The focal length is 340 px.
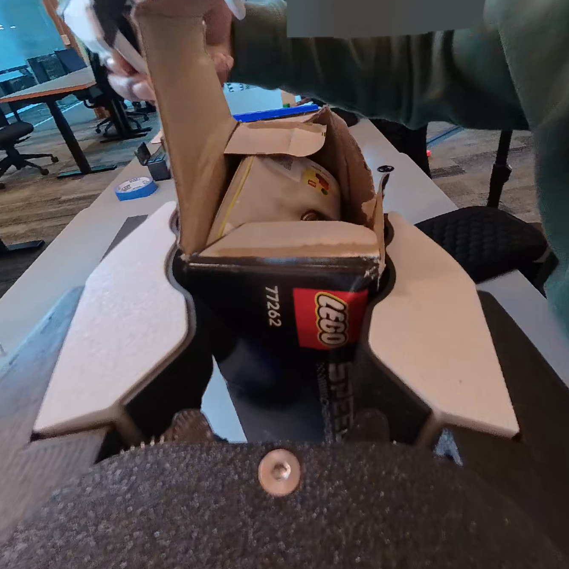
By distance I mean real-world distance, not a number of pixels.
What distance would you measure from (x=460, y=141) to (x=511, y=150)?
0.36 metres

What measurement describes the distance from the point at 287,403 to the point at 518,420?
72 millimetres

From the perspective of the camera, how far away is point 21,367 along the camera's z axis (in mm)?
70

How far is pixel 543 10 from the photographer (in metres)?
0.25

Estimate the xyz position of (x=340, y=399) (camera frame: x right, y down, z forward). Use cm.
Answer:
(1.7, 3.4, 11.4)

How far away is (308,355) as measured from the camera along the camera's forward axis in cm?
10.5

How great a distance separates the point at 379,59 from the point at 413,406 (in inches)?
14.08

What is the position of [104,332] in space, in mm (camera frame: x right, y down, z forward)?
(-39, 9, 77)

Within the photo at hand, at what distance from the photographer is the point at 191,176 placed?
0.10 m

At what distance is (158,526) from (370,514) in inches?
1.08

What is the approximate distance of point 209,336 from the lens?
0.11m

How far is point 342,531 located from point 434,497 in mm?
14

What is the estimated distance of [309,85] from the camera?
32.7 cm

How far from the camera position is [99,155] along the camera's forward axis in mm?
3478

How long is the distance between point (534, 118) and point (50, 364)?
38.8cm

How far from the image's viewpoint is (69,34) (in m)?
4.06

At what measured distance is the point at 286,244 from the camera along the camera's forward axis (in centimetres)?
9.1

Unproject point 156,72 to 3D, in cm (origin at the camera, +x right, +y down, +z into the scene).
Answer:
(-3.3, -5.5, 8.1)
